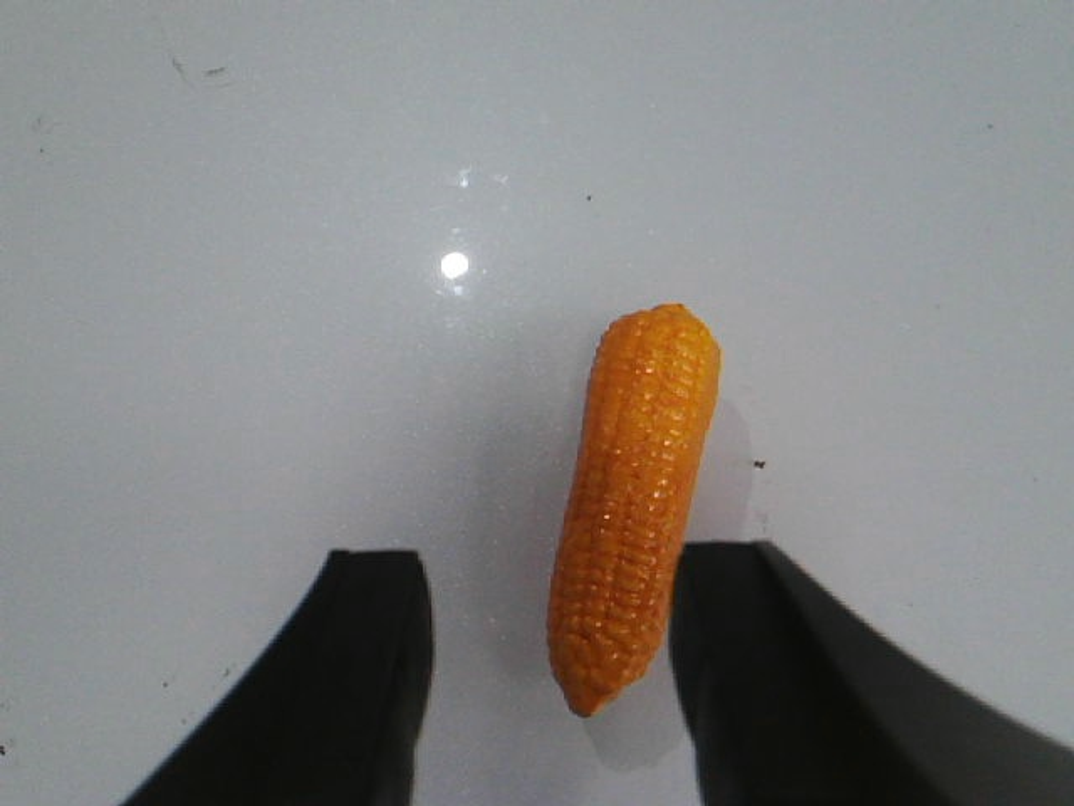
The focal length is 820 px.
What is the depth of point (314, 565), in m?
0.312
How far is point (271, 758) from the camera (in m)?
0.075
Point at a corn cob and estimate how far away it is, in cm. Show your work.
Location: (655, 378)
Endpoints: (591, 714), (668, 305)
Apparent size = √((668 - 591)² + (714 - 305)²) = 416 px
Physical size ≈ 13.5 cm
Depth = focal length · physical size / apparent size = 820 · 13.5 / 416 = 26.6 cm
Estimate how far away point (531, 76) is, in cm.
37.8
